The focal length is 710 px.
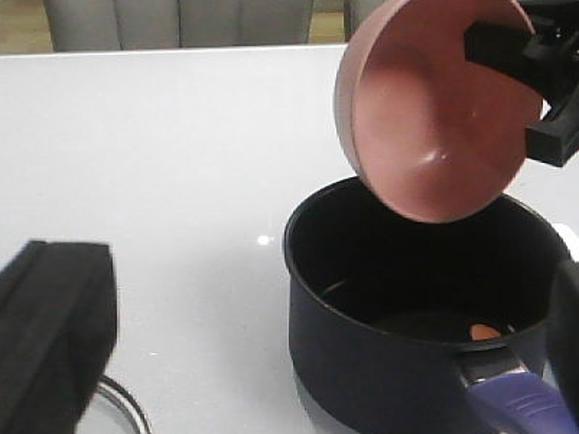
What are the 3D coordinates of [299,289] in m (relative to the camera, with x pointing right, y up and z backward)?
(0.006, -0.039, -0.394)

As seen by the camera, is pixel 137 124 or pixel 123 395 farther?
pixel 137 124

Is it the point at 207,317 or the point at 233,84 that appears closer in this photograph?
the point at 207,317

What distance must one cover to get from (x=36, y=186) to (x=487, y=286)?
0.384 metres

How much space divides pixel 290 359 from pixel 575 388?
1.209ft

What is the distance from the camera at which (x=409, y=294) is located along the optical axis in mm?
500

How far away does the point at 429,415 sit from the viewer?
0.380m

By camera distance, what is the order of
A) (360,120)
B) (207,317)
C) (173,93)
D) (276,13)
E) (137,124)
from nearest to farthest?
(360,120)
(207,317)
(137,124)
(173,93)
(276,13)

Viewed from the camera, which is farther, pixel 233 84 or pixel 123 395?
pixel 233 84

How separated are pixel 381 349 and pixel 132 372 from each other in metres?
0.169

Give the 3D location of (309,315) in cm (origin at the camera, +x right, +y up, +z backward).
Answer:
(1.1, -5.3, -39.4)

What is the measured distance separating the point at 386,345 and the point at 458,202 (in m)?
0.086

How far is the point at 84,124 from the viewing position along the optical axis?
0.719m

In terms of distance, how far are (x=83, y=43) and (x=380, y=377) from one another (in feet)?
3.360

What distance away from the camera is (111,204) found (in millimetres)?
604

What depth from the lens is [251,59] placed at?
2.873ft

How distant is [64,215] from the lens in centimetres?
58.9

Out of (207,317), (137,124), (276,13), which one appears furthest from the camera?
(276,13)

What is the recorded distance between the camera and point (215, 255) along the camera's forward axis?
54.5 cm

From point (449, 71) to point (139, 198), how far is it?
0.312m

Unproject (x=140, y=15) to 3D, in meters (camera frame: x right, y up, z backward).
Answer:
(-0.276, 0.374, -1.303)

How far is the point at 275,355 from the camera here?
1.513ft

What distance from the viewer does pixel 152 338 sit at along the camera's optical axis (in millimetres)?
474
